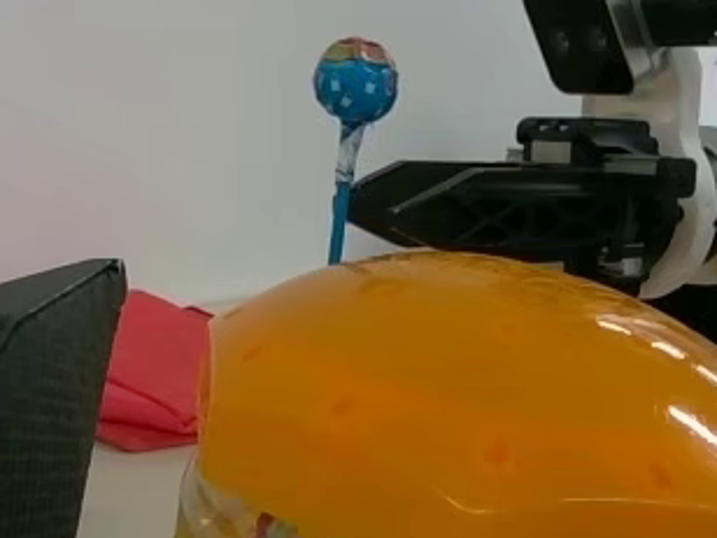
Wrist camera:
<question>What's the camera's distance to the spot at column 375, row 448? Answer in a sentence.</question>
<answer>It's about 0.128 m away.</answer>
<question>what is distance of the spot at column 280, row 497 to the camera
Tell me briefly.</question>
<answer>Looks like 0.134 m.</answer>
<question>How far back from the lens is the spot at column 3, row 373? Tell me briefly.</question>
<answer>0.070 m, roughly.</answer>
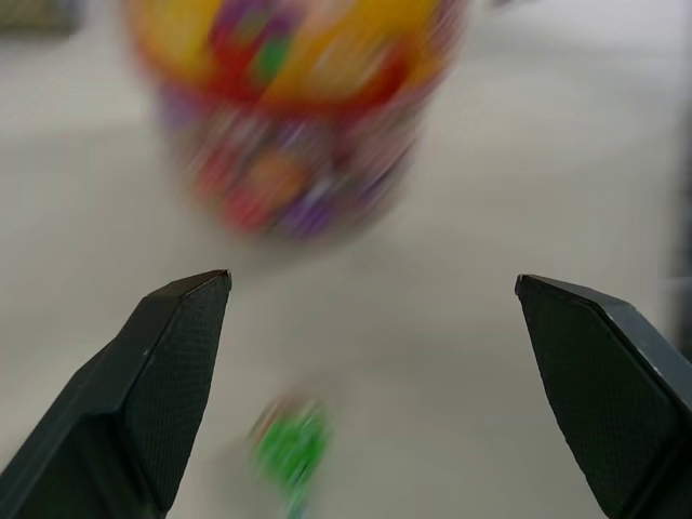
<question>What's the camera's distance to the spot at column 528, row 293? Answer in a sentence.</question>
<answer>It's about 0.098 m away.</answer>
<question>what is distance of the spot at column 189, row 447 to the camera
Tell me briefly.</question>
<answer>Looks like 0.075 m.</answer>
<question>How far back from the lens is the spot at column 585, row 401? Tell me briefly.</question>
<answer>0.074 m, roughly.</answer>
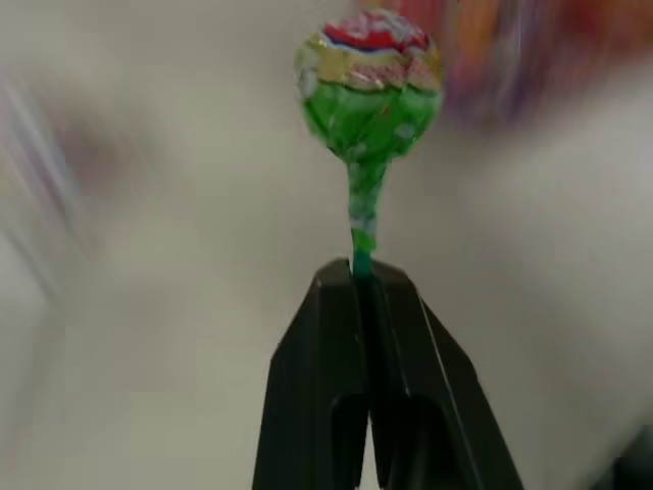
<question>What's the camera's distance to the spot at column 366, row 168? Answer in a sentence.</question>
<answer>It's about 0.088 m away.</answer>
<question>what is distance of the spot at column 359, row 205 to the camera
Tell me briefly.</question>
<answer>Looks like 0.089 m.</answer>
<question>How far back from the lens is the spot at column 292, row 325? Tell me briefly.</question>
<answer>0.072 m, roughly.</answer>
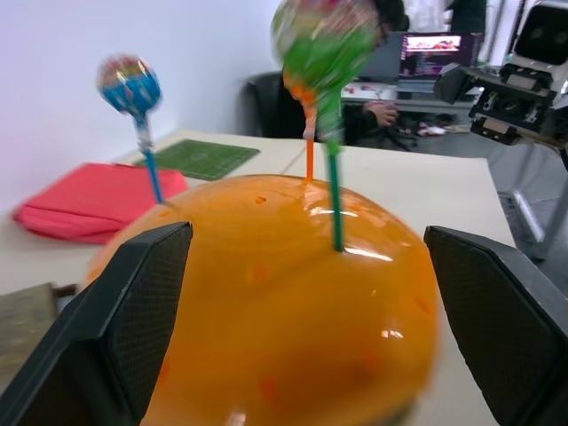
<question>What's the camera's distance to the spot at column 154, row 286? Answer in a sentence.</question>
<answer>It's about 0.075 m away.</answer>
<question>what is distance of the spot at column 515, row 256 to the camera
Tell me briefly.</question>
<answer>Looks like 0.074 m.</answer>
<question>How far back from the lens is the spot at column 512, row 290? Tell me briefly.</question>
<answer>0.067 m, roughly.</answer>
